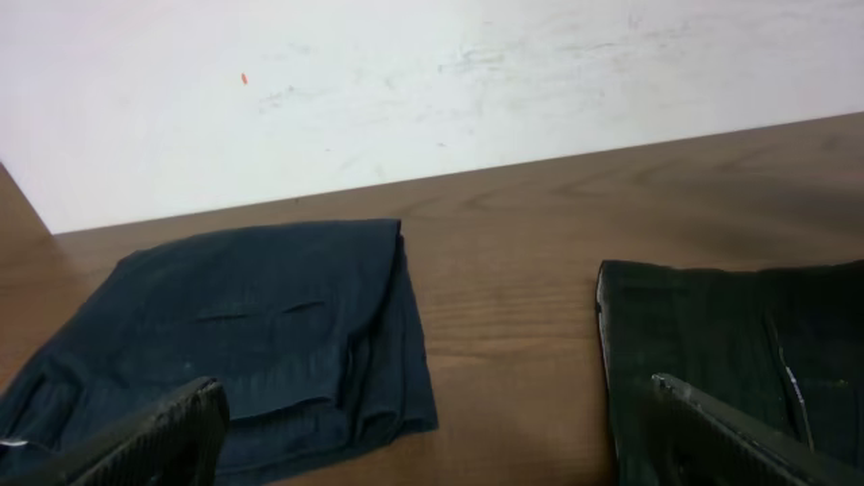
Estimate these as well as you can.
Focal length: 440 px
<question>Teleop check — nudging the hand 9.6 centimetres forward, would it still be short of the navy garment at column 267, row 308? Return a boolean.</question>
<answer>true</answer>
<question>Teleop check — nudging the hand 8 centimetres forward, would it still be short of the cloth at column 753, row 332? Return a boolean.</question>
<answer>true</answer>
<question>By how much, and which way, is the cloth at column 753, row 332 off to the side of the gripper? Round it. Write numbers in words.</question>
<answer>right: twenty-one centimetres</answer>
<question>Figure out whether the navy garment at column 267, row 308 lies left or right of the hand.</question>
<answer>left</answer>
